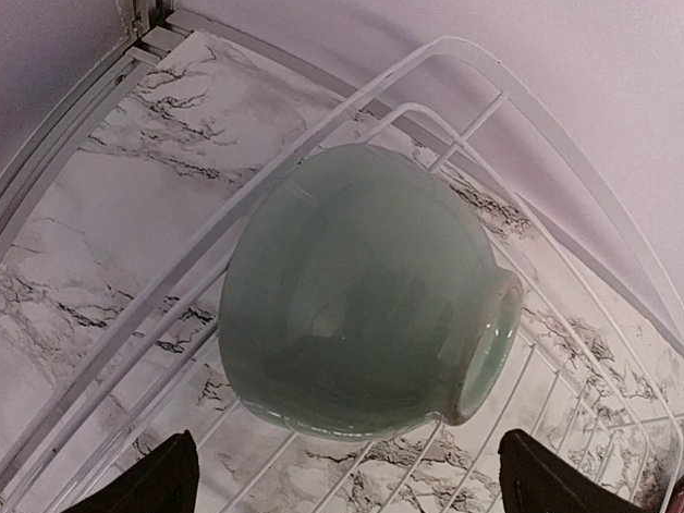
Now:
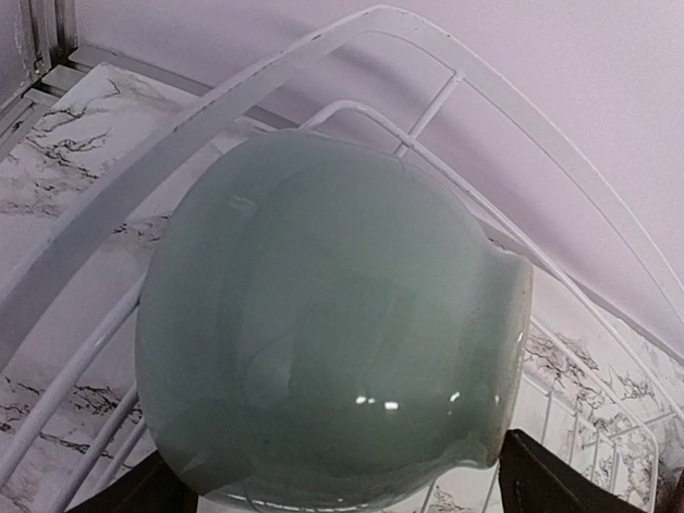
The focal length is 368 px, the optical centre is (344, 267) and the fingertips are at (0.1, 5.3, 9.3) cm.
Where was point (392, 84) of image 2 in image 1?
[455, 84]
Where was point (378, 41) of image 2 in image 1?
[445, 57]
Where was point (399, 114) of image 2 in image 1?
[458, 112]
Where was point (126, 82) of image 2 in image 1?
[222, 49]
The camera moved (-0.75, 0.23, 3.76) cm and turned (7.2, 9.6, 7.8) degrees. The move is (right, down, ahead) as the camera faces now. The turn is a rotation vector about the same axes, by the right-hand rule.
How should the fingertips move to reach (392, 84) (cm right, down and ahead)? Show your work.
Match in image 1: (455, 84)
Lens distortion: too large to triangulate
Estimated depth ≈ 20.0 cm
Right of the camera ≈ 2.9 cm
Down from the camera ≈ -10.9 cm
From the fingertips = (right, down, depth) − fingertips = (2.9, -10.9, 20.0) − (0.1, 5.3, 9.3) = (2.8, -16.2, 10.7) cm
Between the fingers? no
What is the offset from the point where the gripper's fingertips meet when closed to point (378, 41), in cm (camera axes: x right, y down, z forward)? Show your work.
Match in image 1: (445, 57)
Lens distortion: too large to triangulate
Estimated depth ≈ 17.8 cm
Right of the camera ≈ 1.9 cm
Down from the camera ≈ -12.5 cm
From the fingertips = (right, down, depth) − fingertips = (1.9, -12.5, 17.8) − (0.1, 5.3, 9.3) = (1.8, -17.8, 8.5) cm
Between the fingers? no
